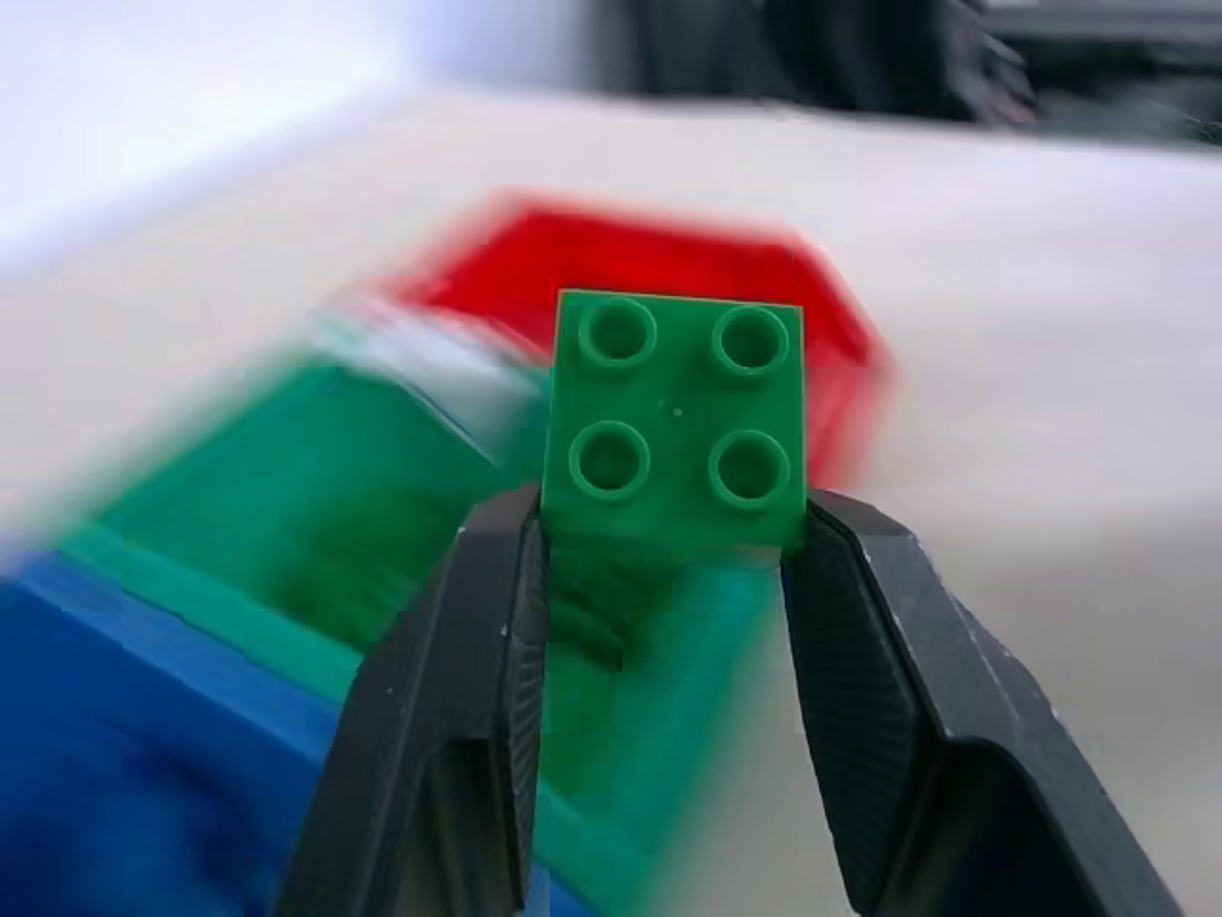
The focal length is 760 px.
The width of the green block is 3.1 cm.
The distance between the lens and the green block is 9.3 cm.
